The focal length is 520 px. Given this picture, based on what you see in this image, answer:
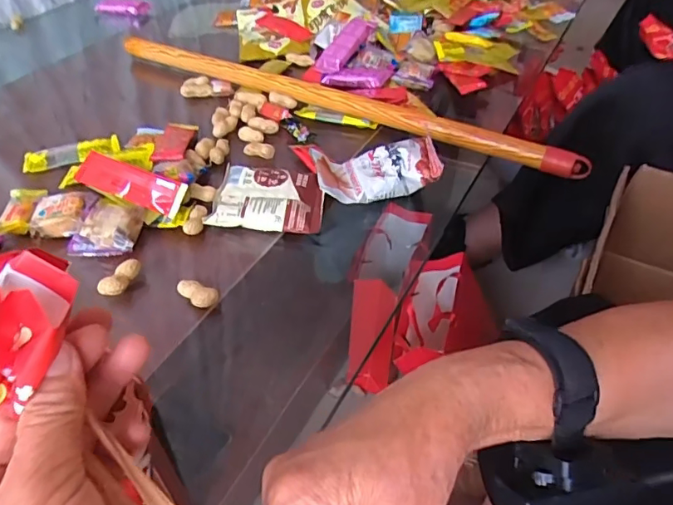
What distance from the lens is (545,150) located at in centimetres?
52.9

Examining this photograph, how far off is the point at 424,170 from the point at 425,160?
0.68 inches

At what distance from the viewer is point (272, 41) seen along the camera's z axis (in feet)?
2.382

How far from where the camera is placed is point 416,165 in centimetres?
48.9

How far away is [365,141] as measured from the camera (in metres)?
0.609

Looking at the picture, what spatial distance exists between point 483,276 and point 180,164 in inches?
26.47

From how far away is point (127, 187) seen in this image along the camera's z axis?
479 millimetres

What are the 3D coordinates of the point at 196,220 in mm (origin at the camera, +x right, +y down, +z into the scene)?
(-127, -29, 470)

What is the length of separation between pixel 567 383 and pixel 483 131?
1.158 ft

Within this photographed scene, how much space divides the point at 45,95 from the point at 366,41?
56.6 cm

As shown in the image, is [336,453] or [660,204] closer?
[336,453]

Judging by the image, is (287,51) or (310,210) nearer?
(310,210)

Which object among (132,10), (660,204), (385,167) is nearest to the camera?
(385,167)

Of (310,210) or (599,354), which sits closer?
(599,354)

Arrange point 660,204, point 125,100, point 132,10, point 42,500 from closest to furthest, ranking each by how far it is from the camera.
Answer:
point 42,500, point 660,204, point 132,10, point 125,100

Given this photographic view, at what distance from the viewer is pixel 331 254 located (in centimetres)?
89.7

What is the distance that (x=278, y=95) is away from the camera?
2.046 feet

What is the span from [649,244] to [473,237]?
10.65 inches

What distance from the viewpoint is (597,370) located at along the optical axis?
26.6cm

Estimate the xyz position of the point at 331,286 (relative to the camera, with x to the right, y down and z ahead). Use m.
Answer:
(-0.008, 0.059, 0.904)

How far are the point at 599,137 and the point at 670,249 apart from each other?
0.181m

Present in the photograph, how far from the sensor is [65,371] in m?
0.199

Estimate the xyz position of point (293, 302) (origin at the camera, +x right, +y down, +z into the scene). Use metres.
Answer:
(-0.074, 0.087, 0.892)
